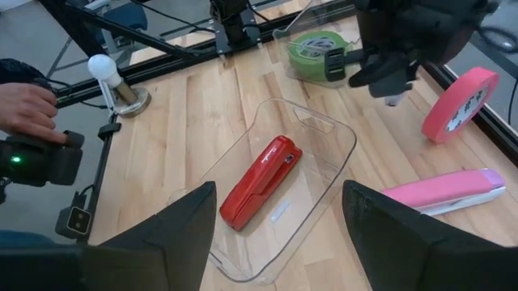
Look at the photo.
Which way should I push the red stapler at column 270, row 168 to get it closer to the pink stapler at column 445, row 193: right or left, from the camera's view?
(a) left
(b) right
(b) right
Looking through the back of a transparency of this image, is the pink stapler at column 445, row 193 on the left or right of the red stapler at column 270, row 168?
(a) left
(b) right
(a) left
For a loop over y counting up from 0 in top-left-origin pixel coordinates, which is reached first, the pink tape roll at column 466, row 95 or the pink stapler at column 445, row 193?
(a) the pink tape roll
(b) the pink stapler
(a) the pink tape roll
